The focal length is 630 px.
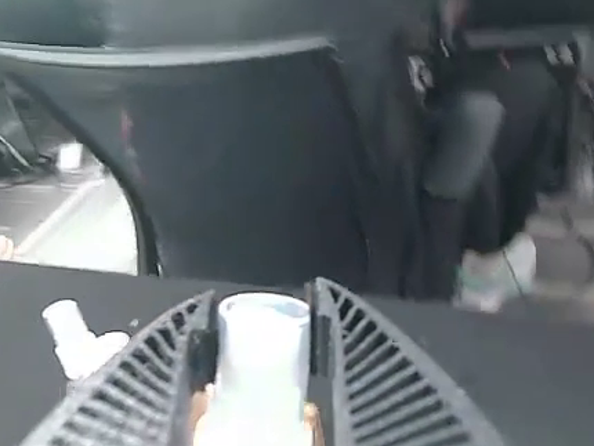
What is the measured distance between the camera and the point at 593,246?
152.4cm

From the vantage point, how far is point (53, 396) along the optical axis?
19.05 inches

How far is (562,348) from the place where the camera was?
1.449 ft

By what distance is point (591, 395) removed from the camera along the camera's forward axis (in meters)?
0.410

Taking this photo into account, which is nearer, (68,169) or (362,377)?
(362,377)

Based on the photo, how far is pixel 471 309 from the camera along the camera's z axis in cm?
48.1

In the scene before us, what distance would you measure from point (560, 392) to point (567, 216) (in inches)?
51.84

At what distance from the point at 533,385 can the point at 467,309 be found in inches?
3.05

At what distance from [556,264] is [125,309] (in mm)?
1215

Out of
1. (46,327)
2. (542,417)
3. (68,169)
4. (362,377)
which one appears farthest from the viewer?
(68,169)

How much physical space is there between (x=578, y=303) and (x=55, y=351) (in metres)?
1.197

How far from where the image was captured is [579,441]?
0.388 metres

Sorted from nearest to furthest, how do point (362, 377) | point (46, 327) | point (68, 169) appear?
point (362, 377) → point (46, 327) → point (68, 169)

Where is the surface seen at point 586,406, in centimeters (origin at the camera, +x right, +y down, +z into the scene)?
(18.3, 11.6, 40.5)

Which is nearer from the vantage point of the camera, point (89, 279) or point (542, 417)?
point (542, 417)

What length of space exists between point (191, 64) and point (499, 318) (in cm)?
34.1

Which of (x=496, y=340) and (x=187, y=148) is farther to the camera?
(x=187, y=148)

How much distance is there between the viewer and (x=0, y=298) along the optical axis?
1.920ft

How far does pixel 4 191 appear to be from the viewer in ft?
7.373

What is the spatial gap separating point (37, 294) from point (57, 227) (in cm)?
153.2

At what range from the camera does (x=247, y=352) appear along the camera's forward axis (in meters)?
0.131

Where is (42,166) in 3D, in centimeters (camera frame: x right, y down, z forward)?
(-95.1, -21.2, 234.5)

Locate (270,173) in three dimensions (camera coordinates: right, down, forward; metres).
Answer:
(-0.028, -0.051, 0.646)
